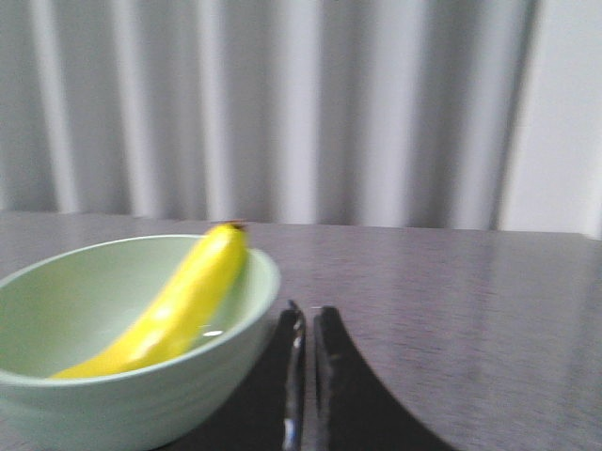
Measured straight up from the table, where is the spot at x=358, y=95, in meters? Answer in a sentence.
Relative to the table, the height of the spot at x=358, y=95 is 0.190 metres.
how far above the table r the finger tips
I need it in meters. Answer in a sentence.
The tool tip's height over the table is 0.174 metres.
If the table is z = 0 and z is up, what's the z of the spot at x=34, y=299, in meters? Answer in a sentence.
The spot at x=34, y=299 is 0.074 metres above the table.
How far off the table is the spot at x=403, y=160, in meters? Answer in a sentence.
Measured up from the table, the spot at x=403, y=160 is at 0.099 metres.
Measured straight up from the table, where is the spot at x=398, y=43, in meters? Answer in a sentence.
Relative to the table, the height of the spot at x=398, y=43 is 0.258 metres.
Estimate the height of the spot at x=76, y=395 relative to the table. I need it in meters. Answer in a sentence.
Relative to the table, the height of the spot at x=76, y=395 is 0.086 metres.
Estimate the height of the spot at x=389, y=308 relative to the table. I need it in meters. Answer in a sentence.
Relative to the table, the height of the spot at x=389, y=308 is 0.000 metres.
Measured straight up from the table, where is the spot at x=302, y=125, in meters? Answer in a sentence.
Measured up from the table, the spot at x=302, y=125 is at 0.149 metres.
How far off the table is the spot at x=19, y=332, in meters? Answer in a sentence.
Measured up from the table, the spot at x=19, y=332 is at 0.061 metres.
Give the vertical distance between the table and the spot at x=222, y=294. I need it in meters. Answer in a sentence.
The spot at x=222, y=294 is 0.065 metres above the table.
